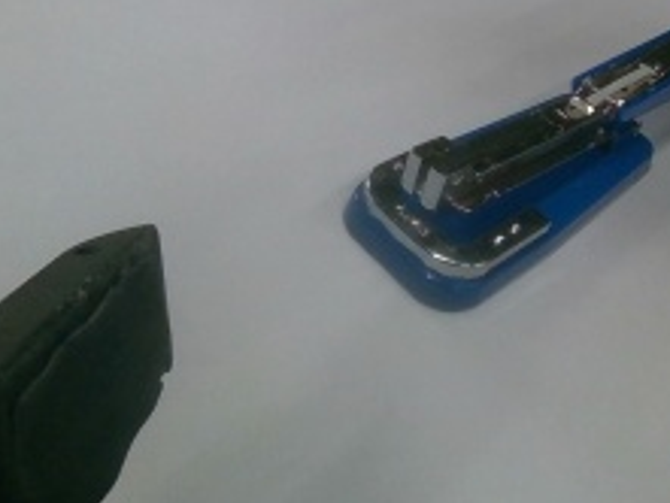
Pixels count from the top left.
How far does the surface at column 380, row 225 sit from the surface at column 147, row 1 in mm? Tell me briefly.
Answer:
About 173 millimeters.
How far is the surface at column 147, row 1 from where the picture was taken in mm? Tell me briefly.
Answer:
Looks like 303 millimeters.
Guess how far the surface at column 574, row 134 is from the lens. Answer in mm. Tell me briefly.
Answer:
It's roughly 232 millimeters from the lens.
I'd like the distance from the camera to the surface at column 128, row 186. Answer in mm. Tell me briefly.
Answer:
The camera is 224 millimeters from the surface at column 128, row 186.
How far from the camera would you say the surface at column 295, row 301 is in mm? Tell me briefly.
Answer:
It's 200 millimeters away.
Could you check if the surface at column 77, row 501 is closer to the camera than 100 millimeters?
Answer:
Yep
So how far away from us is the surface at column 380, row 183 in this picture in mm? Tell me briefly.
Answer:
I'd estimate 215 millimeters.
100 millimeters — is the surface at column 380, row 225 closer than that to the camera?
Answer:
Nope
